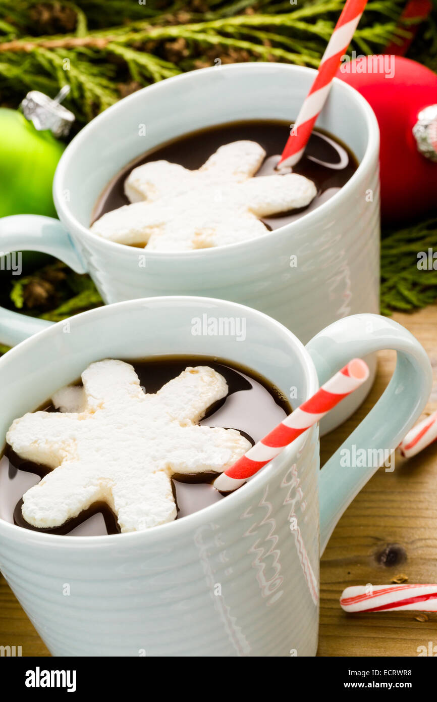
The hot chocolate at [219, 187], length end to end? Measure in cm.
approx. 8.2cm

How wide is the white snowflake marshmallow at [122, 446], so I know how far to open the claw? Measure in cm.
approx. 5.4cm

